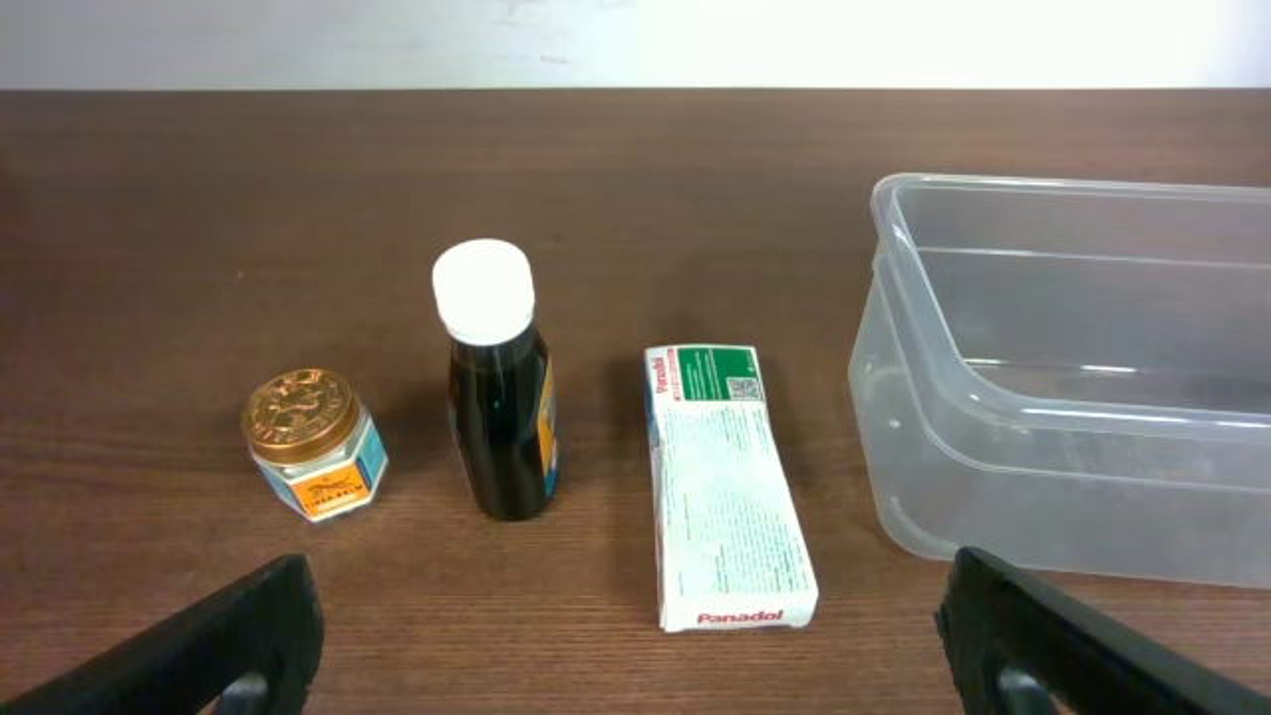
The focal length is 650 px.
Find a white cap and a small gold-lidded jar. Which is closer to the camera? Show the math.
White cap: pixel (483, 279), depth ≈ 19.6 cm
Small gold-lidded jar: pixel (314, 445), depth ≈ 22.9 cm
Depths: 19.6 < 22.9
Answer: white cap
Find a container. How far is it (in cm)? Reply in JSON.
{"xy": [1061, 358], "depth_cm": 32.4}
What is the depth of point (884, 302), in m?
0.26
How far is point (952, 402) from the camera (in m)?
0.19
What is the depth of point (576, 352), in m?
0.33
